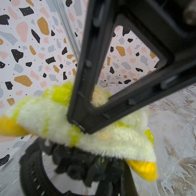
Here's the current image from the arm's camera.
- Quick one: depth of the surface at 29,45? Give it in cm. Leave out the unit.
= 51
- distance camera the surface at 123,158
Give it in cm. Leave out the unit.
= 7
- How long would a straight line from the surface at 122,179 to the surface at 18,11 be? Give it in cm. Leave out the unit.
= 62
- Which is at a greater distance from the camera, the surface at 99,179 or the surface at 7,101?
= surface at 7,101
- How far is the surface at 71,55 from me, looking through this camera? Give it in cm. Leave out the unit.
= 70
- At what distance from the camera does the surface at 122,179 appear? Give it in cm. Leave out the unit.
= 7
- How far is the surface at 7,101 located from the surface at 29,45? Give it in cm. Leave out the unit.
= 23
